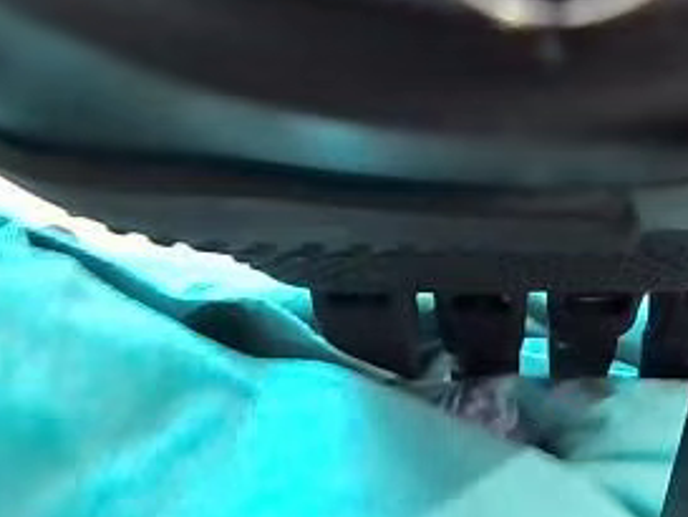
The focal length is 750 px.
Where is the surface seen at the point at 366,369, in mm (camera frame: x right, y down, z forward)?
(3, 17, 118)

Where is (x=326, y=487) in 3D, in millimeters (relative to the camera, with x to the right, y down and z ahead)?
(-3, 31, 101)

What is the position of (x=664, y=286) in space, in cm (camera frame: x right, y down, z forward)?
(3.6, 0.2, 8.0)

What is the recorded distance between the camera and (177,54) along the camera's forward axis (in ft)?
0.182

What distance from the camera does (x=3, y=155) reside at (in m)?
0.070

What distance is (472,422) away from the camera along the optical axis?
11.2 centimetres

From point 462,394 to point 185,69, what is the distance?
0.073 metres

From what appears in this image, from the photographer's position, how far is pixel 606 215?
6.1 centimetres

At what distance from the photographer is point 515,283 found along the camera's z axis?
3.38 inches

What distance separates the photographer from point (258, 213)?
69 mm

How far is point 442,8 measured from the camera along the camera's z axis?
48 mm

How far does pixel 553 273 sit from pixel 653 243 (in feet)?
0.052

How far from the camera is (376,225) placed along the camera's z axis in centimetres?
6.9

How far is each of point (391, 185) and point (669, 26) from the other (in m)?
0.025

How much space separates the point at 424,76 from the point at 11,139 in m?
0.035

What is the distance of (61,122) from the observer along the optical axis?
66 millimetres
